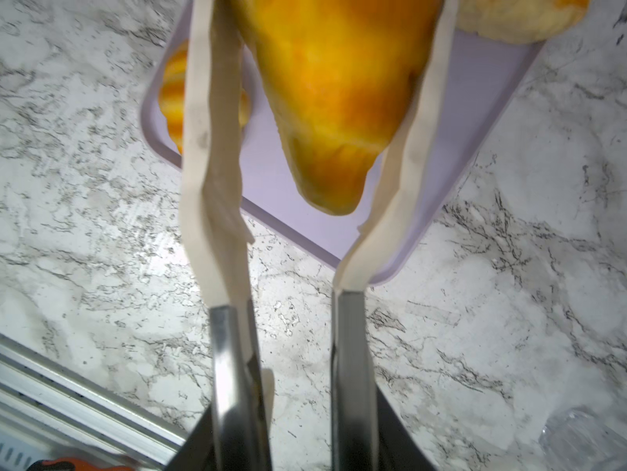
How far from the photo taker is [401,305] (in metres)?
0.272

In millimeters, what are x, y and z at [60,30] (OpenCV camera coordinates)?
(-219, -166, 211)

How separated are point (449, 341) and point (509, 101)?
8.62 inches

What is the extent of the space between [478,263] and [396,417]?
24.6cm

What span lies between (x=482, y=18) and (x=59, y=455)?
559mm

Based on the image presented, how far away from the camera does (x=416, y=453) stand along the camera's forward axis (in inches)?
2.43

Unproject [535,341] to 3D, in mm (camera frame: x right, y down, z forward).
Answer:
(230, 103, 288)

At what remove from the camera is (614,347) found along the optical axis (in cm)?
29.3

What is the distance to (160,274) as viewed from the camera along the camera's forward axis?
254 millimetres

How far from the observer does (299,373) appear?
280 mm

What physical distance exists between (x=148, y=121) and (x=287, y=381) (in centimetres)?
27.1

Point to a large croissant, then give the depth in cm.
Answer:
(336, 81), 6.9 cm

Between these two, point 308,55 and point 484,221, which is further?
point 484,221

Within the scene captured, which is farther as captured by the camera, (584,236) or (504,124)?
(584,236)

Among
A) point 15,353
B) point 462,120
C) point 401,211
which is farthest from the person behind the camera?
point 15,353

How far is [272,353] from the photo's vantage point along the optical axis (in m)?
0.274

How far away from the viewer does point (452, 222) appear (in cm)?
26.0

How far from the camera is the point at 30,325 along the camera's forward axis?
0.256 meters
